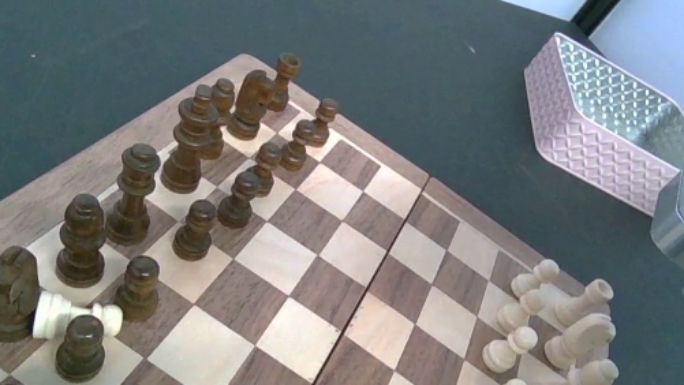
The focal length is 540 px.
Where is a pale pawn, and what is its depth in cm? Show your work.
Pixel: (529, 281)
Edge pixels: (513, 289), (557, 265)
Size in pixels = sqrt((557 - 513)^2 + (289 - 265)^2) = 50 px
Physical size: about 2.8 cm
Depth = focal length * physical size / size in pixels = 540 * 2.8 / 50 = 30.2 cm
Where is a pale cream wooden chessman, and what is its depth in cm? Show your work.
Pixel: (593, 332)
Edge pixels: (549, 358), (611, 321)
Size in pixels = sqrt((611 - 549)^2 + (358 - 321)^2) = 72 px
Physical size: about 3.8 cm
Depth = focal length * physical size / size in pixels = 540 * 3.8 / 72 = 28.5 cm
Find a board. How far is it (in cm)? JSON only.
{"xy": [246, 326], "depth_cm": 22.0}
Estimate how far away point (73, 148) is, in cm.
27.0
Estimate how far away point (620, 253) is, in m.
0.43
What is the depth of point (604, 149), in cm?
46.1
